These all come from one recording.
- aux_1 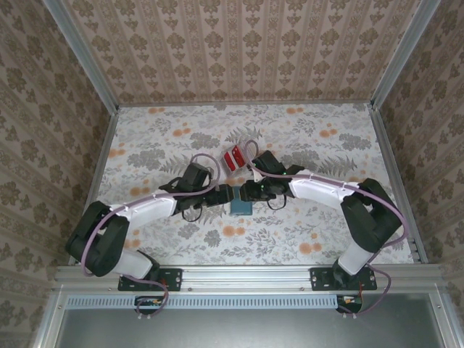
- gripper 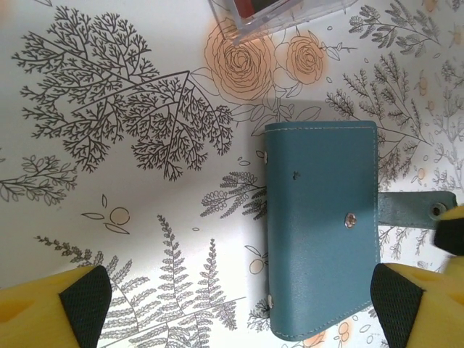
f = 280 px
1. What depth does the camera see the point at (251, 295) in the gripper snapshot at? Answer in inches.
5.8
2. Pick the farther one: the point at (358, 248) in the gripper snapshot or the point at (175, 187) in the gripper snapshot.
point at (358, 248) in the gripper snapshot
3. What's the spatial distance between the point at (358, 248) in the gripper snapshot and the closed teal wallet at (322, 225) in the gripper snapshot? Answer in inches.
1.3
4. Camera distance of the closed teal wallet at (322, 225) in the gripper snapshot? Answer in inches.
5.4
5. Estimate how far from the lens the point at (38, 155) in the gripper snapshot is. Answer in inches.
3.9
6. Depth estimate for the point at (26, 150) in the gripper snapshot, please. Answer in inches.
3.8
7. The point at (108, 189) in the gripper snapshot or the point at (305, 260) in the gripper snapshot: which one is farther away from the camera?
point at (305, 260) in the gripper snapshot
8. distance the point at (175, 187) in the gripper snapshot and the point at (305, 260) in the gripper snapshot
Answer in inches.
2.8
